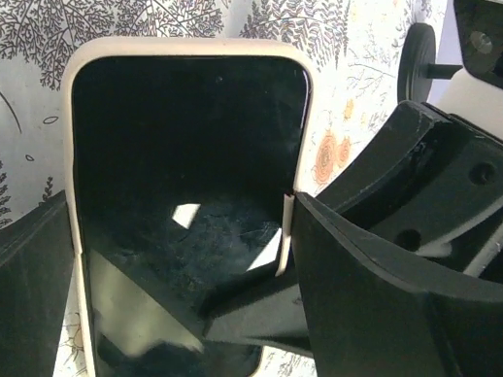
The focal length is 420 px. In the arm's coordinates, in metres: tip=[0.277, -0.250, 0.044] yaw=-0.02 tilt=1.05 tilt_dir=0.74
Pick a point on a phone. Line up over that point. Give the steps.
Phone: pixel (186, 109)
Spot straight below the gripper: (187, 200)
Error right in the picture ≈ -0.017 m
Error up in the picture ≈ 0.037 m
Picture right, in the arm's axes = (cos(yaw), sin(yaw)) = (cos(-0.02), sin(-0.02)) = (1.000, -0.020)
Picture up, in the arm's axes = (-sin(yaw), cos(yaw)) = (0.020, 1.000)
Move = error right × picture right + error up × picture up = -0.017 × (1.000, -0.020) + 0.037 × (0.020, 1.000) = (-0.016, 0.037) m
New position = tip + move = (0.277, -0.250) + (-0.016, 0.037) = (0.261, -0.213) m
Length of the move = √((-0.016)² + 0.037²) = 0.040 m
Lined up before moving (within 0.02 m)? 0.040 ≥ 0.02, so no
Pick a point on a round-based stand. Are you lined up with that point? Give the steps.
Round-based stand: pixel (419, 71)
Spot straight below the gripper: (187, 200)
Error right in the picture ≈ 0.447 m
Error up in the picture ≈ 0.028 m
Picture right, in the arm's axes = (cos(yaw), sin(yaw)) = (cos(-0.02), sin(-0.02)) = (1.000, -0.020)
Picture up, in the arm's axes = (-sin(yaw), cos(yaw)) = (0.020, 1.000)
Move = error right × picture right + error up × picture up = 0.447 × (1.000, -0.020) + 0.028 × (0.020, 1.000) = (0.448, 0.019) m
New position = tip + move = (0.277, -0.250) + (0.448, 0.019) = (0.725, -0.231) m
Length of the move = √(0.448² + 0.019²) = 0.448 m
Lined up (within 0.02 m)? 0.448 ≥ 0.02, so no
